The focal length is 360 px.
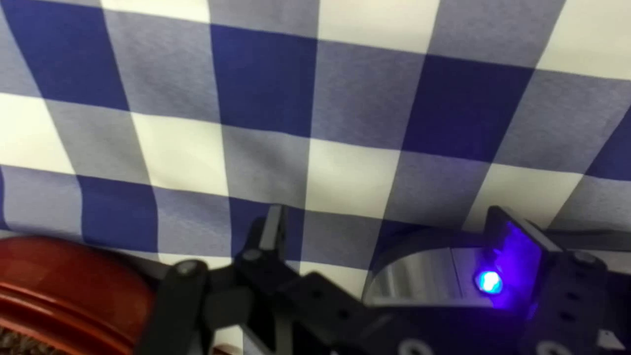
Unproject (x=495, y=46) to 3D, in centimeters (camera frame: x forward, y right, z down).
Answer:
(13.0, 6.4, -4.7)

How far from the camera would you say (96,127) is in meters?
0.172

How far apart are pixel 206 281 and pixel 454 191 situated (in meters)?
0.120

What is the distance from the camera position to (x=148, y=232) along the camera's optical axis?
20.8cm

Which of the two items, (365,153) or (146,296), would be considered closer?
(365,153)

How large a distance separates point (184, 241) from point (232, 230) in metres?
0.031

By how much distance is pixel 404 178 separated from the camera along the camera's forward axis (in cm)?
16.9

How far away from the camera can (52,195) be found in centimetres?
19.9

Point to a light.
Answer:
(490,282)

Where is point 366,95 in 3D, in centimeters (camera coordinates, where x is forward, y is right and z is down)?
(14.7, 2.0, -3.4)

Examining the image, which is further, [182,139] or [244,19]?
[182,139]

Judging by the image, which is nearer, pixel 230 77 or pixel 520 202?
pixel 230 77

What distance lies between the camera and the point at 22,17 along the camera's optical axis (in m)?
0.142

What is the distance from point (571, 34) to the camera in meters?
0.124

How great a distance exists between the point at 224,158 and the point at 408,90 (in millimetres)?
91

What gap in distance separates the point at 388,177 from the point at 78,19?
143mm

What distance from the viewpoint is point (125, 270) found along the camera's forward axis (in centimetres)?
21.5

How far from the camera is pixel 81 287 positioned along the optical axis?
0.180 m
